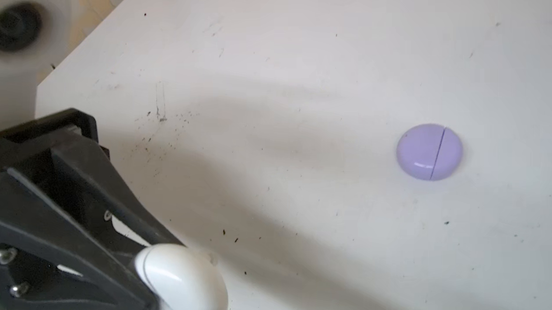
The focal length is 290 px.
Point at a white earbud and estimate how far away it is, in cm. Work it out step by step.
Pixel: (179, 275)
Edge pixels: (159, 299), (221, 277)
Size in pixels = sqrt((221 - 159)**2 + (299 - 277)**2) = 66 px
Actual size ~ 2.7 cm
Distance from the camera = focal length * actual size / size in pixels = 290 * 2.7 / 66 = 11.9 cm
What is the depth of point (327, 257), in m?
0.243
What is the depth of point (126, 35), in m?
0.544
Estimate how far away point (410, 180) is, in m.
0.256
